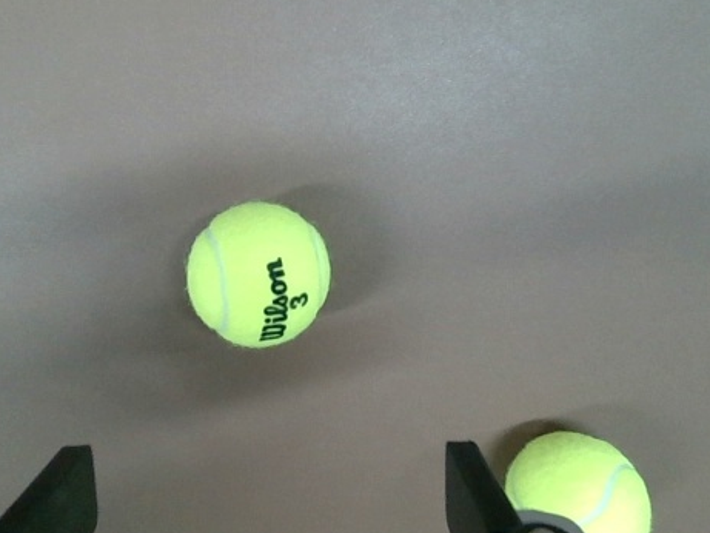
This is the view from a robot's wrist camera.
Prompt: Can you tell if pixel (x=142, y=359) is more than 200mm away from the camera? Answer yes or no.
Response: yes

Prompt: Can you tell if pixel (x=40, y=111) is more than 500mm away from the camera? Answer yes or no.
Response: no

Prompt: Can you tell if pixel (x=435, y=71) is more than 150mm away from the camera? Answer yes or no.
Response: yes

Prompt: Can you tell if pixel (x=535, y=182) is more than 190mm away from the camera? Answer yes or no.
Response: yes

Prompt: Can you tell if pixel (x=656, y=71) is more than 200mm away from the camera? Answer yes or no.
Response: yes

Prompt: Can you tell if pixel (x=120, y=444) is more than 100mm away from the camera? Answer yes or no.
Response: yes

